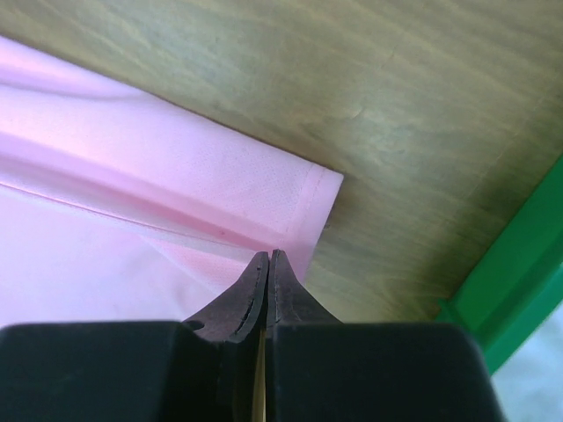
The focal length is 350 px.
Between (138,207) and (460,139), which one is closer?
(460,139)

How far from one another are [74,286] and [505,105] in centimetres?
25.8

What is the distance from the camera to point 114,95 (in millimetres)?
183

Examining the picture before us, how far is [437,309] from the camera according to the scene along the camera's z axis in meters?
0.198

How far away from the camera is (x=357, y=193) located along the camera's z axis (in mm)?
186

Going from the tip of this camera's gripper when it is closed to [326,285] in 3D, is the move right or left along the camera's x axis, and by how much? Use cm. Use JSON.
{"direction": "right", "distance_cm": 3.1}

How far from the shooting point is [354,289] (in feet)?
0.659

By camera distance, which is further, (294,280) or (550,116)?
(550,116)

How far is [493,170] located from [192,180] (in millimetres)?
157

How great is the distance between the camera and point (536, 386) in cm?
18.4

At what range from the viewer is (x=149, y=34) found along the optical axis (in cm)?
17.6

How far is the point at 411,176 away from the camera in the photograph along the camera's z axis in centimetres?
18.1

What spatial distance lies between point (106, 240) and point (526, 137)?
0.231m

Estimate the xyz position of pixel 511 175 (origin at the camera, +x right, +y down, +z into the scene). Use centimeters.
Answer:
(11.7, -2.0, 17.6)

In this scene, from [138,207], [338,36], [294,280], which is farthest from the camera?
[138,207]

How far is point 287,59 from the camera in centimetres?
17.2

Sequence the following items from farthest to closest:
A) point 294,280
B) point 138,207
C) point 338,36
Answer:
point 138,207, point 338,36, point 294,280

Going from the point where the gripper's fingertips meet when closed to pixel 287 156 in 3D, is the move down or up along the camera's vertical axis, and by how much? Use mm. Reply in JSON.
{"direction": "up", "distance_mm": 49}

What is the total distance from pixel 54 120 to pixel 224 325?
6.90 inches

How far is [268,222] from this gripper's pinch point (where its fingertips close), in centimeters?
4.2

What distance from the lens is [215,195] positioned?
18.9cm

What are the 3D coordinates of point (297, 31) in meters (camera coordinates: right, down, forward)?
(0.007, -0.089, 0.168)

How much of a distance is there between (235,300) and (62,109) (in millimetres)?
161

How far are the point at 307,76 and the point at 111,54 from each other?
0.103 m

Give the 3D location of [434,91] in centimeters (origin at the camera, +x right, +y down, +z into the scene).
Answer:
(7.4, -6.0, 16.9)

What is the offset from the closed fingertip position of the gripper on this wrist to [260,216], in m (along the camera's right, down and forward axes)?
(-0.007, -0.018, 0.039)

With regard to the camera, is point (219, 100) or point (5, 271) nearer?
point (219, 100)
